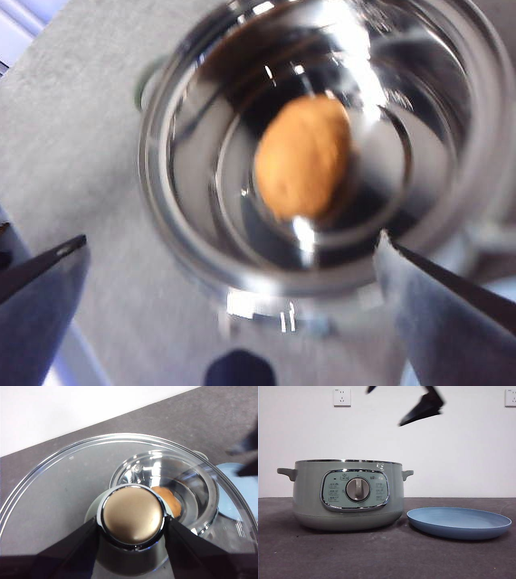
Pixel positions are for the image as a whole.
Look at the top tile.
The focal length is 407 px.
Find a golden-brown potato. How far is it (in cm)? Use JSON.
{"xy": [303, 156], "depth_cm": 27.7}
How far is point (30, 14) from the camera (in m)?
1.19
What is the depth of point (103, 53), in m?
0.57
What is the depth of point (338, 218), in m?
0.32
